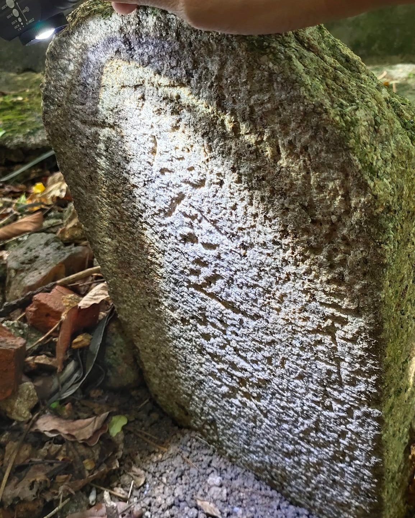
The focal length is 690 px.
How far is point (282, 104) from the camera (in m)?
0.53
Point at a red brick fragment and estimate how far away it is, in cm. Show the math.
Position in the image: (46, 308)
Opposite edges: (32, 326), (64, 287)
Size in pixels = sqrt((64 - 32)^2 + (326 - 287)^2) = 50 px
Real size: about 6.4 cm
Depth = focal length * real size / size in pixels = 690 * 6.4 / 50 = 88.3 cm
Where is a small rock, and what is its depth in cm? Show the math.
Position in the image: (42, 263)
Opposite edges: (8, 276), (87, 246)
Size in pixels = sqrt((87 - 8)^2 + (276 - 246)^2) = 85 px
Real size: about 11.6 cm
Depth = focal length * real size / size in pixels = 690 * 11.6 / 85 = 94.2 cm
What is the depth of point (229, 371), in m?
0.71
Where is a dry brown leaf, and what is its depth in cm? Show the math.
Position in the image: (73, 326)
Opposite edges: (57, 370), (92, 304)
Size in pixels = sqrt((92 - 57)^2 + (370 - 304)^2) = 75 px
Real size: about 9.4 cm
Depth = focal length * real size / size in pixels = 690 * 9.4 / 75 = 86.5 cm
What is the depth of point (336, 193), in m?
0.54
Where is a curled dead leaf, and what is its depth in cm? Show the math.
Position in the image: (73, 428)
Opposite edges: (33, 425), (107, 429)
Size in pixels = sqrt((107 - 33)^2 + (429 - 425)^2) = 74 px
Real size: about 8.8 cm
Depth = focal length * real size / size in pixels = 690 * 8.8 / 74 = 82.1 cm
